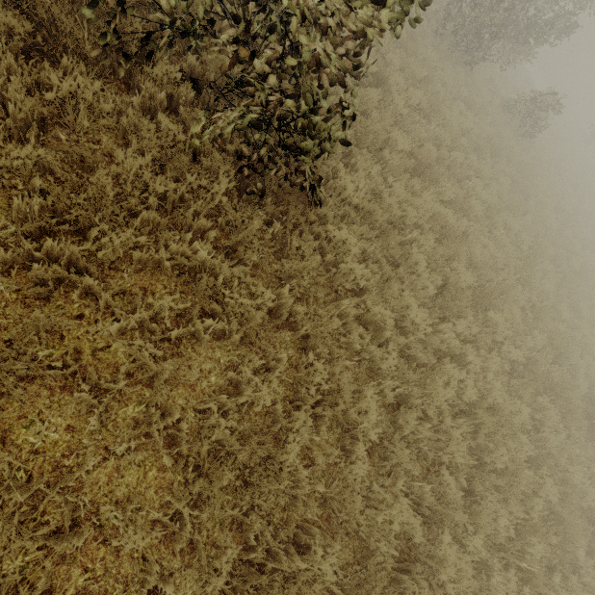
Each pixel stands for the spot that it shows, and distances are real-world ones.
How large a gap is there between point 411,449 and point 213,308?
11.8 feet

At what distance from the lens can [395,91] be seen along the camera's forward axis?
26.5ft

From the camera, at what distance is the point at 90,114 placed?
3.70 metres

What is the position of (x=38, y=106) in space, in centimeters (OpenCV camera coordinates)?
(-252, -186, 302)

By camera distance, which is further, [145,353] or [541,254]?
[541,254]

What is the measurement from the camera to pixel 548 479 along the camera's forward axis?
19.1 ft

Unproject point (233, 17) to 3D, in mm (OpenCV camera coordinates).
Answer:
(-476, -2068, 2299)

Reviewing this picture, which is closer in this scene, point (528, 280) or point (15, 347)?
point (15, 347)

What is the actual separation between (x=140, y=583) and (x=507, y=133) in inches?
779

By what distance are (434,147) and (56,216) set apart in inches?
367

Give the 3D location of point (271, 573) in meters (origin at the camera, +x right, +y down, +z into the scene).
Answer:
(-0.25, 2.70, 2.99)

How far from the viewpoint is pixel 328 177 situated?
19.4 ft

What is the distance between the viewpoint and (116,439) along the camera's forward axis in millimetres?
2721

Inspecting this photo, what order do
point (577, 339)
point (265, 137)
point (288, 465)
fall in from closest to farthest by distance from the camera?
1. point (288, 465)
2. point (265, 137)
3. point (577, 339)

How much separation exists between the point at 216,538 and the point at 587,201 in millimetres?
33645

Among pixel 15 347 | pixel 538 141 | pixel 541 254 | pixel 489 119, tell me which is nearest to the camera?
pixel 15 347

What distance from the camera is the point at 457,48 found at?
50.8 feet

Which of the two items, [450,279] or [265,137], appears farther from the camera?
[450,279]

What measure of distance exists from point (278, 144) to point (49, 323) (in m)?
3.02

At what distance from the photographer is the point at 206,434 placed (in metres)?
3.02

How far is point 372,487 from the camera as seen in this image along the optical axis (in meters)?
3.99

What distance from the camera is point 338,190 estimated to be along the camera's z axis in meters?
5.41

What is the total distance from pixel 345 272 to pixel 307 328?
1.36 metres
